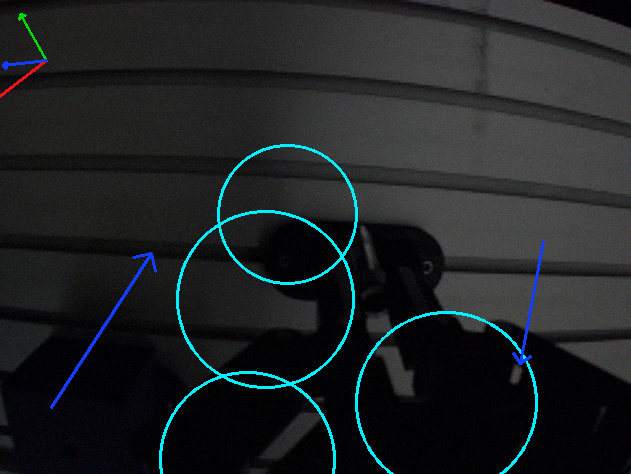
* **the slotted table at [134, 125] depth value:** 10.1 in
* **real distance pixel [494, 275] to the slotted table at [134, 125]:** 9.3 in
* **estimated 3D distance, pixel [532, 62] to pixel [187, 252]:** 9.6 in
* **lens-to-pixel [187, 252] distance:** 11.0 in
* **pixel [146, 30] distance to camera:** 9.6 in
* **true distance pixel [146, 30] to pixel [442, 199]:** 7.8 in
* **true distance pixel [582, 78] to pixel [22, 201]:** 14.4 in
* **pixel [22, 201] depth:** 10.1 in
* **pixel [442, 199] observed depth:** 11.0 in
